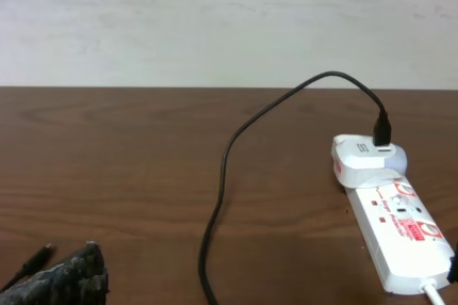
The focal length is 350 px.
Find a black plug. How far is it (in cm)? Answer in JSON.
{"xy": [382, 126], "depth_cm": 33.8}
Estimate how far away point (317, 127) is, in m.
0.499
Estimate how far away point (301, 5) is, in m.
0.549
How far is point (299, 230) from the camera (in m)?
0.328
